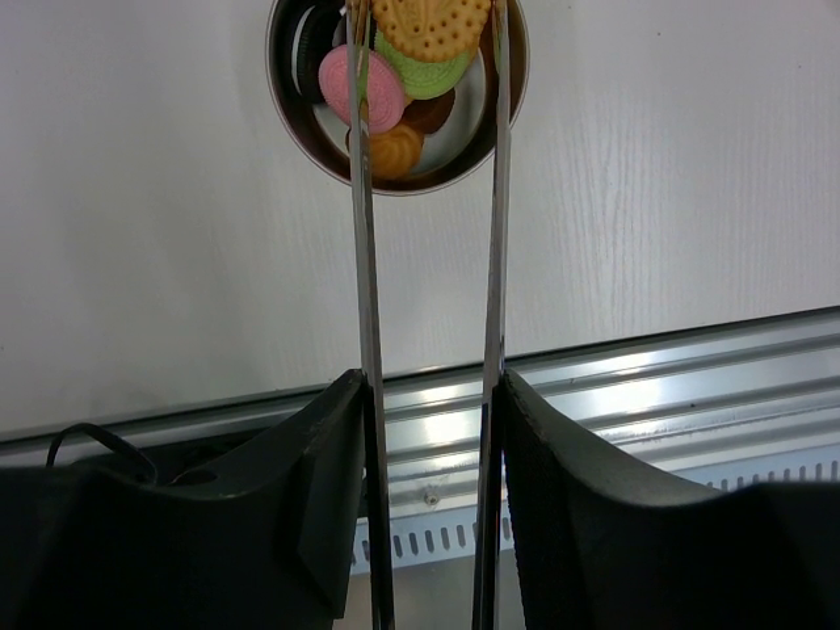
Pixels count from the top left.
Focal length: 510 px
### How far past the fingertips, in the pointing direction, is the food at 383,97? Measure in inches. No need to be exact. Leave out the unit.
6

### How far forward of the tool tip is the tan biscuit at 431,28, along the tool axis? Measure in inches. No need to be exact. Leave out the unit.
6

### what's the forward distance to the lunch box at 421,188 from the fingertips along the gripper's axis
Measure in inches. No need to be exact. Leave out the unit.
6

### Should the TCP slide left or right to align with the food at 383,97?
left

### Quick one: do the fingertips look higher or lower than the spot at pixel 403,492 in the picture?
higher

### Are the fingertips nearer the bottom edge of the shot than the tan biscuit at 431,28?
yes

